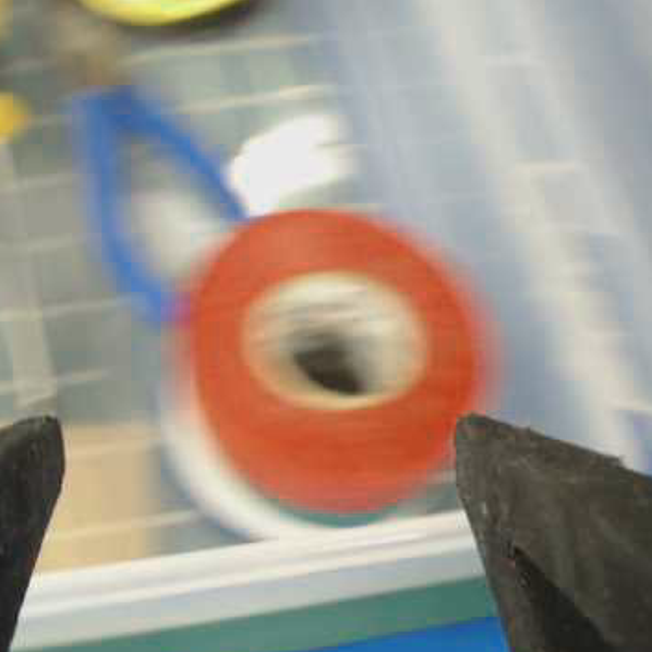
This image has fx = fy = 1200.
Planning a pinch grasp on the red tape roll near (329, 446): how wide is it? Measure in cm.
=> 7.4 cm
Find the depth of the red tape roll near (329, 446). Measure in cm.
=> 27.6 cm
